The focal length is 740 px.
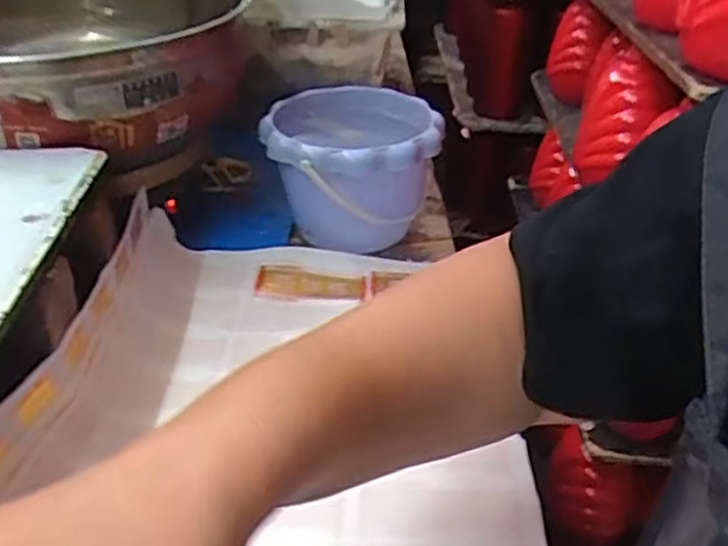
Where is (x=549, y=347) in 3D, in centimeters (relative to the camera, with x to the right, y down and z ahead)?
(7.7, 3.1, 30.8)

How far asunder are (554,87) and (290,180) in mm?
534

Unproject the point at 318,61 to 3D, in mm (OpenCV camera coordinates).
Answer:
(-61, -283, 997)

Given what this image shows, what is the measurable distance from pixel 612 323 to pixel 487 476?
197 mm

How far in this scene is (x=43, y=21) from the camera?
736mm

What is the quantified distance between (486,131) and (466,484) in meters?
0.99

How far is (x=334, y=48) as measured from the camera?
958 mm

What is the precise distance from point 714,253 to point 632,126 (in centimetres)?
48.7

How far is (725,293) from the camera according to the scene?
0.757 feet

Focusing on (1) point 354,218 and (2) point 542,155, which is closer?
(1) point 354,218

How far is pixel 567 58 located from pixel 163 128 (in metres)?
0.63

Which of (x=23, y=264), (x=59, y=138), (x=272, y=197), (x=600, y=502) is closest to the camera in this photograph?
(x=23, y=264)

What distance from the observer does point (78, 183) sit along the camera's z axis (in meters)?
0.49

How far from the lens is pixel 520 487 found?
45.2cm

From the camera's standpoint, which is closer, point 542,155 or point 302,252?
point 302,252

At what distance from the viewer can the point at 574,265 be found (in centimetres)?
30.4

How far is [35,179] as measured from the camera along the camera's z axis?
1.619 ft

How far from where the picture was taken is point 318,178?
62.2 centimetres

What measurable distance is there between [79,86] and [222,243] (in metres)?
0.20

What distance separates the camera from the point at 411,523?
42.4 centimetres

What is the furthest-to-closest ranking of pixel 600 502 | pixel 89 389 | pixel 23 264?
pixel 600 502 > pixel 89 389 > pixel 23 264

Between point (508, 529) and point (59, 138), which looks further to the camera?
point (59, 138)

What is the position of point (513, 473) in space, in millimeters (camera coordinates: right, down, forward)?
(91, 122, 454)
